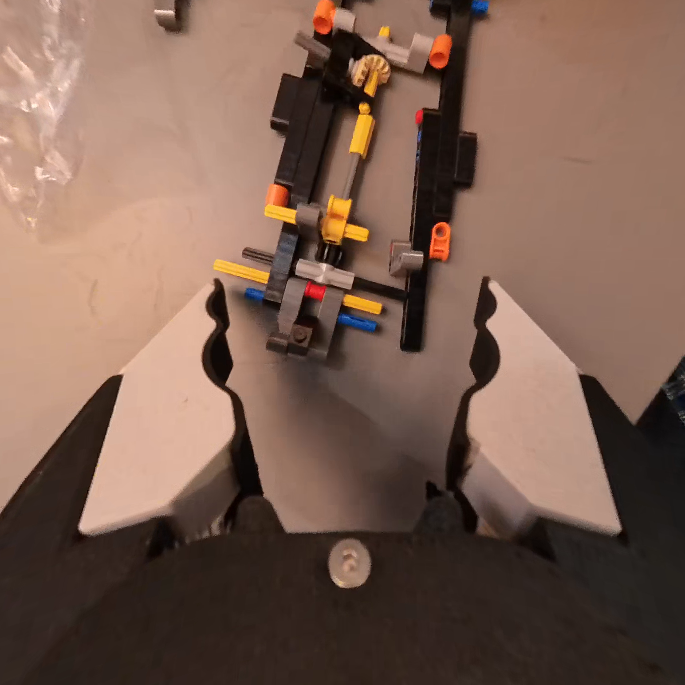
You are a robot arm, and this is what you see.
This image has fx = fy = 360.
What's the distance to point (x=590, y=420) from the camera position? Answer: 0.074 meters
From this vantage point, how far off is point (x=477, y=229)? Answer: 0.153 meters
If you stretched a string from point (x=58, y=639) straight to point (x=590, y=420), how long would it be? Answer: 0.093 meters
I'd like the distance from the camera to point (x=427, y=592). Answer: 0.049 meters
